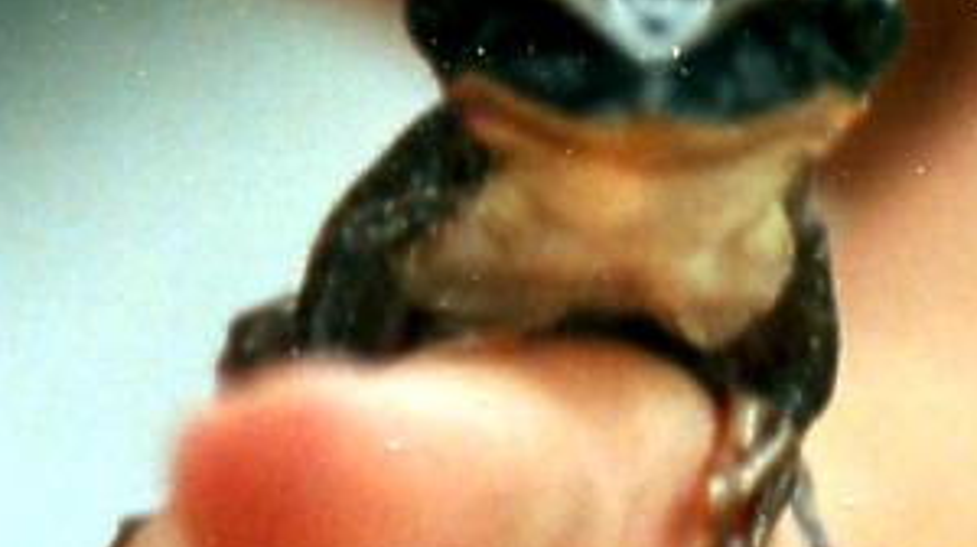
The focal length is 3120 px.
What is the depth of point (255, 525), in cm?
14.6
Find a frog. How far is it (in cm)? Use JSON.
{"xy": [617, 196], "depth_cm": 16.6}
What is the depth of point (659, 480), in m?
0.174
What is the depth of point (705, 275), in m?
0.178
